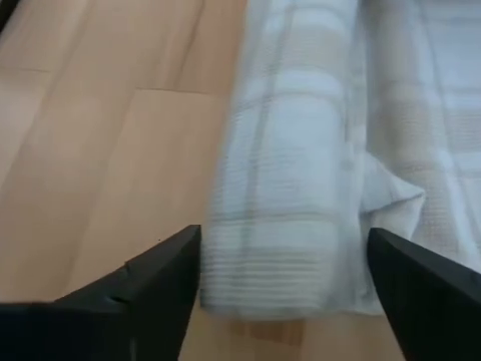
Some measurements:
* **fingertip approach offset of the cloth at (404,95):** 5.4 cm
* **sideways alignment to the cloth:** right: 5.6 cm
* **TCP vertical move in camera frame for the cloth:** up
